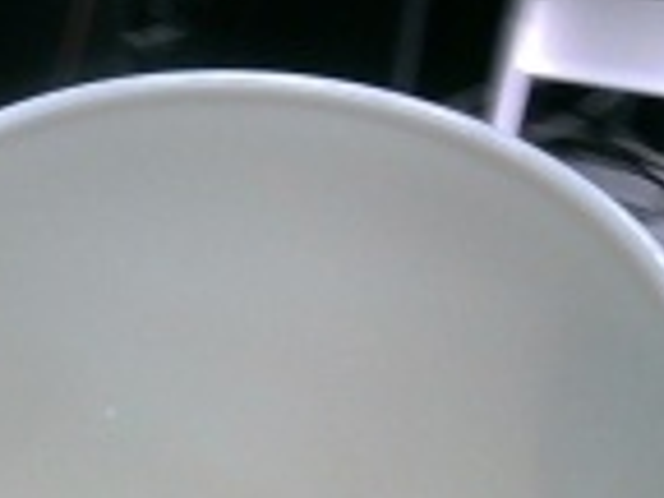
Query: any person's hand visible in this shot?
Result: No, there's no hand in view.
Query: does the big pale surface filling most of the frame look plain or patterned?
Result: It looks plain and smooth, with no printed pattern.
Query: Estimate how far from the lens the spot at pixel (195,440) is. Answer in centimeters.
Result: 13.9 cm
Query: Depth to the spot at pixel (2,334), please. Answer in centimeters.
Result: 10.8 cm
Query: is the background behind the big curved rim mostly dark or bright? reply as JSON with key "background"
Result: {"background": "dark"}
